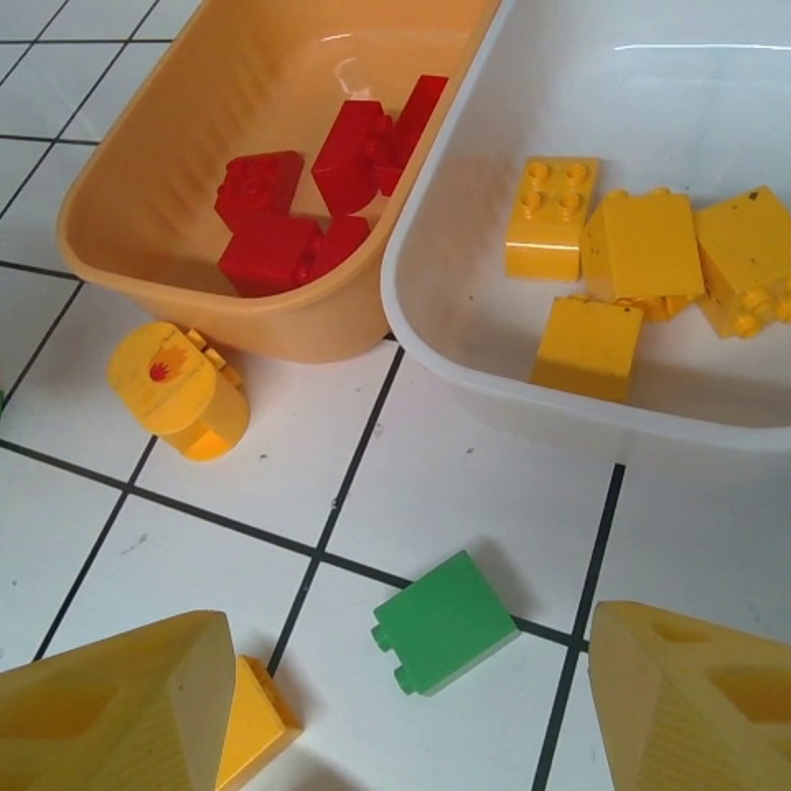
> If the picture were gradually cropped from its left side, which of the yellow lego near <762, 262> or the red lego near <259, 185> would survive longer?
the yellow lego
> Between the red lego near <259, 185> and the green brick near <447, 622>, which has the larger pixel column number, counting from the image's left edge: the red lego near <259, 185> or the green brick near <447, 622>?
the green brick
> Poking the orange container near <256, 78> so it moves toward the image's vertical centre line: left or right side?
left
> To group a napkin with the orange container near <256, 78>, which side of the photo, left or right, should it be placed on?
left
> Which object has less sideways clearance from the picture's right border, the green brick near <447, 622> or the yellow lego near <762, 262>?
the yellow lego
